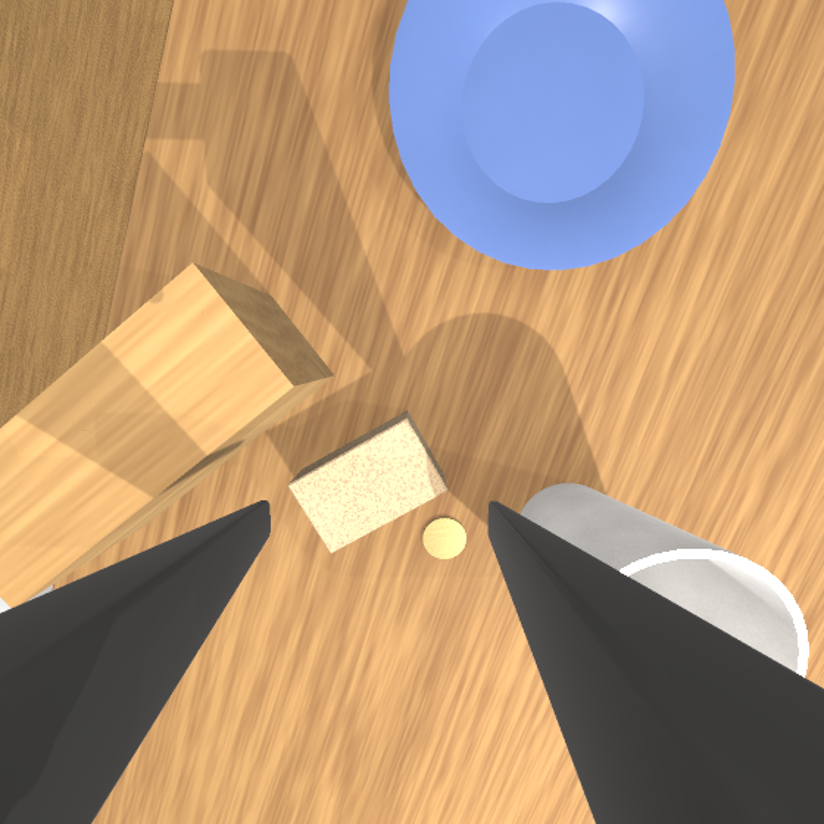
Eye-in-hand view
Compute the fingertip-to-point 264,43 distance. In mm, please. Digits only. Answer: 221
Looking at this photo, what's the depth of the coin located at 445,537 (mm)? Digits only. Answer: 212
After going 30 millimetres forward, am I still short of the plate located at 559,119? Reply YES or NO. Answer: YES
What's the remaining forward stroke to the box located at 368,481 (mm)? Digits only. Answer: 29
